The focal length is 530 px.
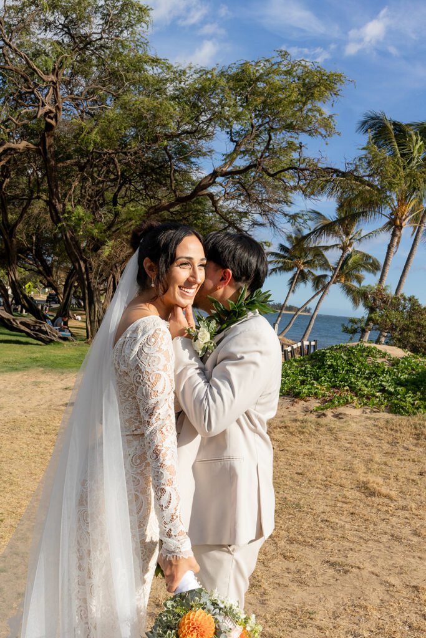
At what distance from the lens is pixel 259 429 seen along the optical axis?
2.33 metres

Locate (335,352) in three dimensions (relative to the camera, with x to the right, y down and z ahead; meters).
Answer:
(2.88, 0.80, 12.52)

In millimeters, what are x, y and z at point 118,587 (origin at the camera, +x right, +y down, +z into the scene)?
(-359, 1017, 2014)

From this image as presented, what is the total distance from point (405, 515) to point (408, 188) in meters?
16.1

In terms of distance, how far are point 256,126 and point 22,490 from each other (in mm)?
14838

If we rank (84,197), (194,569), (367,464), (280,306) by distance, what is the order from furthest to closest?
1. (280,306)
2. (84,197)
3. (367,464)
4. (194,569)

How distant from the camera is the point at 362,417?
9758 millimetres

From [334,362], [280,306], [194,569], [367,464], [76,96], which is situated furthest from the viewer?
[280,306]

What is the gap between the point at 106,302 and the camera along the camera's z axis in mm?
24875

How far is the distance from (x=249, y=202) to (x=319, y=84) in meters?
4.78

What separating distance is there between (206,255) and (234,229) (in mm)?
19164

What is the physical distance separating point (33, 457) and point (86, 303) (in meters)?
13.9

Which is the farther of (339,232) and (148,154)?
(339,232)

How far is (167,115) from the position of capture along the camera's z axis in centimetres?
1708

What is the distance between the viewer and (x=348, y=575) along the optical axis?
462 cm

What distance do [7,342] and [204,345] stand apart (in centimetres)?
1818

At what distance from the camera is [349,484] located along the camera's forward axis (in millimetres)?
6930

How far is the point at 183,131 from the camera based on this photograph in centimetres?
1803

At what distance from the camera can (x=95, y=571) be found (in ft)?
6.77

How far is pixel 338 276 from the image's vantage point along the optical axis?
115 feet

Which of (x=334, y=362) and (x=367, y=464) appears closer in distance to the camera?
(x=367, y=464)

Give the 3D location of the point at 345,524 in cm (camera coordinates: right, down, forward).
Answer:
(143, 221, 570)

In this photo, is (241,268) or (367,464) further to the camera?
(367,464)
